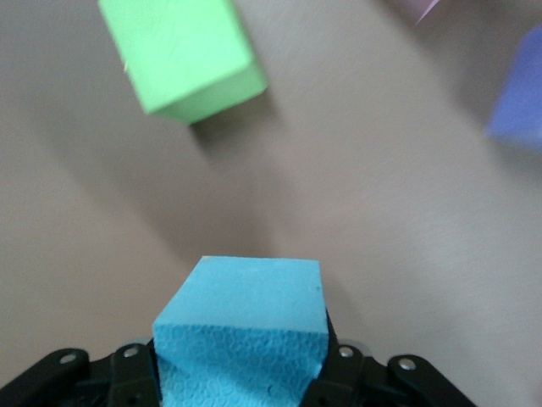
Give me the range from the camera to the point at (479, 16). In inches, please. About 7.5 in.
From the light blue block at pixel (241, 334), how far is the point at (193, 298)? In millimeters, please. About 29 mm.
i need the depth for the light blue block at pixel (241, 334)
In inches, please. About 4.3 in.
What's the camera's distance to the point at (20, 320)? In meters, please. About 0.277 m.
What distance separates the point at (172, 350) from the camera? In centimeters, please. About 11.2 cm.
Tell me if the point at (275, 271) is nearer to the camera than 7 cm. No.
